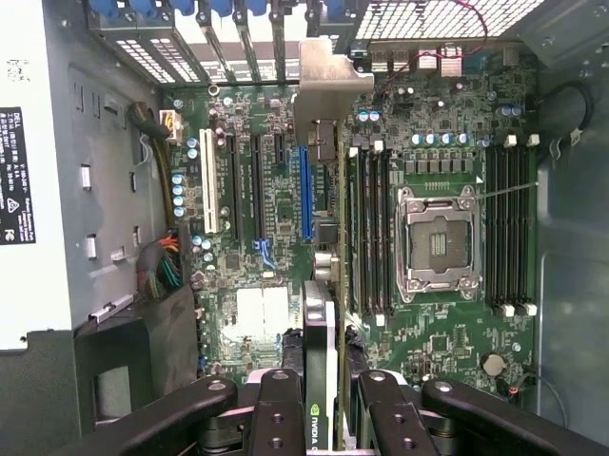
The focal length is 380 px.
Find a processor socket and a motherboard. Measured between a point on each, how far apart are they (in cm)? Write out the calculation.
Processor socket: pixel (439, 227), depth ≈ 33.1 cm
Motherboard: pixel (439, 147), depth ≈ 32.7 cm
Offset in the image plane ≈ 7.0 cm
Depth offset = 33.1 - 32.7 = 0.4 cm
Distance = √(offset in the image plane² + depth offset²) = √(7.0² + 0.4²) = 7.0 cm
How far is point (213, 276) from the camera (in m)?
0.330
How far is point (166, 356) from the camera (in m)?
0.244
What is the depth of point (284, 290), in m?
0.332
